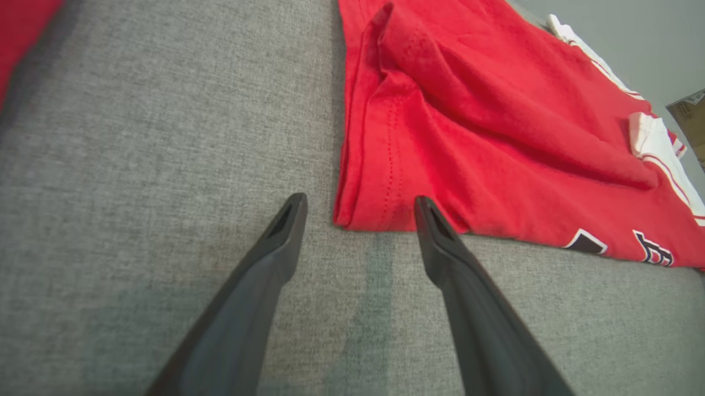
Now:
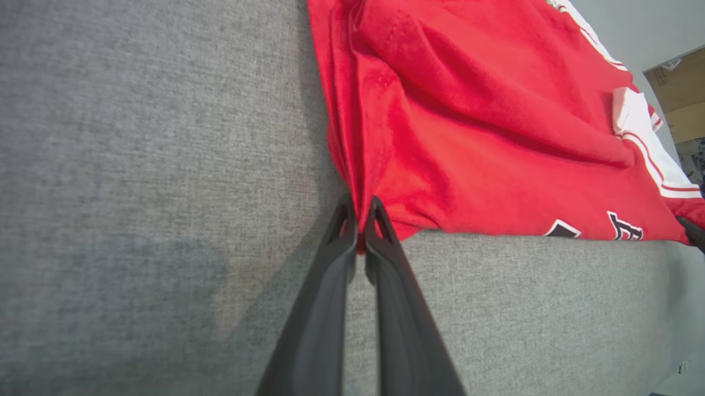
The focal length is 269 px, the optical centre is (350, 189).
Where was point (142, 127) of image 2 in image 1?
[199, 128]
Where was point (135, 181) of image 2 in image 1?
[189, 171]
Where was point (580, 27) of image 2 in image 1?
[591, 59]
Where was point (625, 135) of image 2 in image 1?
[646, 157]
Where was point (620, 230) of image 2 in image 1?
[649, 250]
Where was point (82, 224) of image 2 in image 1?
[142, 203]
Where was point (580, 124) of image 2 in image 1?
[597, 144]
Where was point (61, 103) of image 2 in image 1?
[136, 105]
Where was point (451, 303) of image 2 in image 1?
hidden
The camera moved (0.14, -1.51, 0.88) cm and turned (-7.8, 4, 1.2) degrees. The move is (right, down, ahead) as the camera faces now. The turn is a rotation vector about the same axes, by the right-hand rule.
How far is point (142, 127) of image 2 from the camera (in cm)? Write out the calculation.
In image 1: (199, 128)
Lens distortion: small
Without the rotation = (199, 128) rotated by (7.8, -4, -1.2) degrees = (164, 88)
Shift in y = 88 - 127 = -39 px
Pixels from centre = 88 - 189 = -101 px
Depth = (focal length * move down - pixels from centre * move ahead) / shift = (269 * (-1.51) - (-101) * 0.88) / (-39) = (-406.19 - (-88.88)) / (-39) = -317.31 / (-39) = 8.1 cm
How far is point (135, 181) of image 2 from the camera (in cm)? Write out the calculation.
In image 1: (189, 171)
Lens distortion: small
Without the rotation = (189, 171) rotated by (7.8, -4, -1.2) degrees = (158, 136)
Shift in y = 136 - 181 = -45 px
Pixels from centre = 136 - 189 = -53 px
Depth = (focal length * move down - pixels from centre * move ahead) / shift = (269 * (-1.51) - (-53) * 0.88) / (-45) = (-406.19 - (-46.64)) / (-45) = -359.55 / (-45) = 8.0 cm
